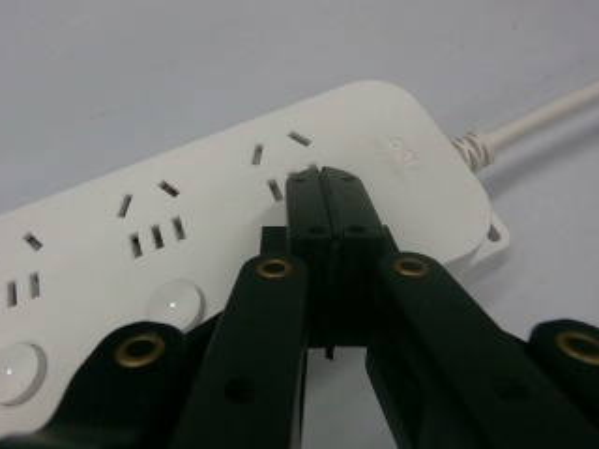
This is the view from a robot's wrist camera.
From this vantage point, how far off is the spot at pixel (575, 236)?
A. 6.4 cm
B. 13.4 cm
B

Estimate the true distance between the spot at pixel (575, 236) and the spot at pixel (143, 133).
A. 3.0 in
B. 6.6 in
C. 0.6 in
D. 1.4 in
B

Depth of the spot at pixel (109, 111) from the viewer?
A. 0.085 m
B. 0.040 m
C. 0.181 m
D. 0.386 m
C

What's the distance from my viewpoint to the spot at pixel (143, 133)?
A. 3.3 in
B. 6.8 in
B

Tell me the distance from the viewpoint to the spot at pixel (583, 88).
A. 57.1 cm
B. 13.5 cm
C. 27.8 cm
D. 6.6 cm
B

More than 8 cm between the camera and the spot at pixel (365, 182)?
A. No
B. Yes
B

